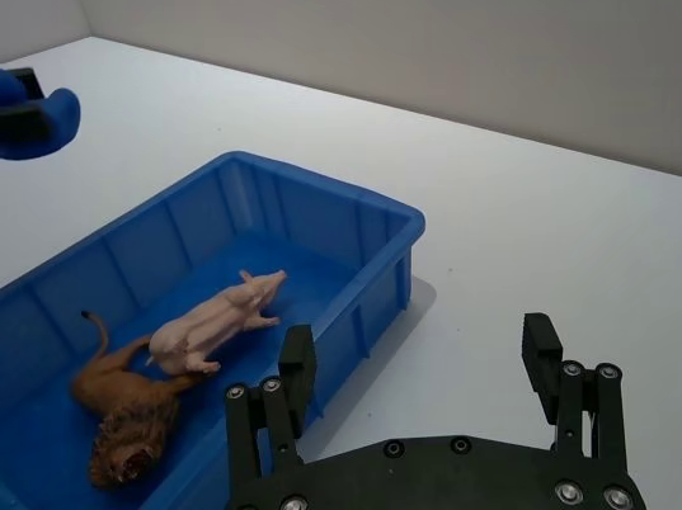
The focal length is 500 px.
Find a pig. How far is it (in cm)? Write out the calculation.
Location: (182, 344)
Edge pixels: (161, 367), (279, 286)
Size in the image = sqrt((279 - 161)**2 + (367 - 286)**2) = 143 px
Real size ~ 8.4 cm
Depth = focal length * real size / size in the image = 500 * 8.4 / 143 = 29.4 cm
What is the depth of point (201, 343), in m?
0.288
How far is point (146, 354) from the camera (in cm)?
31.5
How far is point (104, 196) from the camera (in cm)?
47.5
